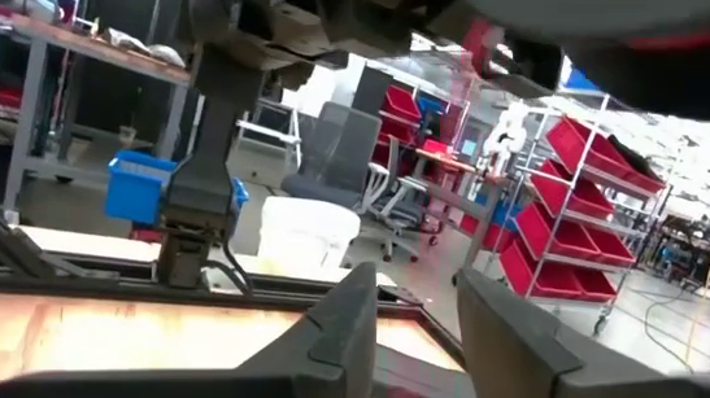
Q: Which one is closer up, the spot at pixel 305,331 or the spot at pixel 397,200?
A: Weighing the spot at pixel 305,331 against the spot at pixel 397,200 for camera distance, the nearer is the spot at pixel 305,331.
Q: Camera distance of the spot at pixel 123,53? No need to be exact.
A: The spot at pixel 123,53 appears at a camera distance of 1.9 meters.
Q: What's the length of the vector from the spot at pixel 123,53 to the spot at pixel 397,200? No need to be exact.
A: A string stretched from the spot at pixel 123,53 to the spot at pixel 397,200 would measure 2.3 meters.
